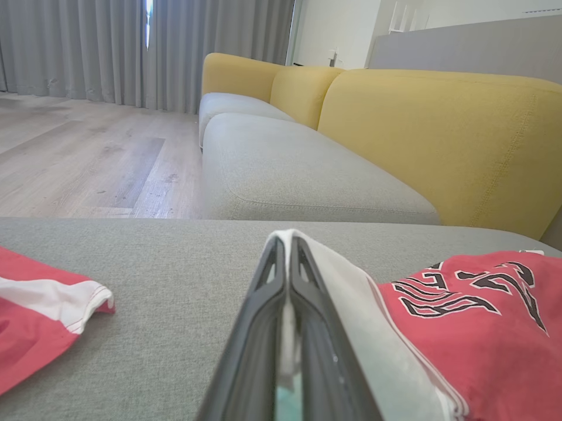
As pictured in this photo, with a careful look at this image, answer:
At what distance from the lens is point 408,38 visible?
1.419 metres

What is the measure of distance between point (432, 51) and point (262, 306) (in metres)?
1.542

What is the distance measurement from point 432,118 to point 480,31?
53.8 cm

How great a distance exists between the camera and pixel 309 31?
8.719ft

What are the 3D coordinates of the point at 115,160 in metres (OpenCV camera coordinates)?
(-0.900, -0.272, 1.572)

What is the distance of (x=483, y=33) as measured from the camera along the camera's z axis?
1.023m

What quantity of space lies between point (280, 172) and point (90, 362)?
0.546 meters

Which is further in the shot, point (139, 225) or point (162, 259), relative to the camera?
point (139, 225)

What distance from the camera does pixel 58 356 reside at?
0.166 metres

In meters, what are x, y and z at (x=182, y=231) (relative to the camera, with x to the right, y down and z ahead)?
(-0.117, 0.026, 0.342)

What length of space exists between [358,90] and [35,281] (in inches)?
51.02

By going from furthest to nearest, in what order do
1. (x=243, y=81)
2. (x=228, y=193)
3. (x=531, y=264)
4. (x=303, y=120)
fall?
1. (x=243, y=81)
2. (x=303, y=120)
3. (x=228, y=193)
4. (x=531, y=264)

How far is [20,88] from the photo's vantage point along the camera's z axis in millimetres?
2812

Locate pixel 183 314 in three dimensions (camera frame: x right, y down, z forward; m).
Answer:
(-0.073, 0.079, 0.212)

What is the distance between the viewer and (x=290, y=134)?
3.592ft

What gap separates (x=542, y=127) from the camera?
604 mm

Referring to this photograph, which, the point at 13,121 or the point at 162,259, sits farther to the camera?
the point at 13,121

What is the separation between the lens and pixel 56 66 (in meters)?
2.855

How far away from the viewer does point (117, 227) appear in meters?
0.332

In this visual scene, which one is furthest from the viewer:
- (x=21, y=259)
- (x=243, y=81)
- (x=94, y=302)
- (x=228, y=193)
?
(x=243, y=81)

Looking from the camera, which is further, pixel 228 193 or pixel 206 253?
pixel 228 193

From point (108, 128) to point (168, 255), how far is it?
227.2cm

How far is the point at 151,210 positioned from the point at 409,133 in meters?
0.974
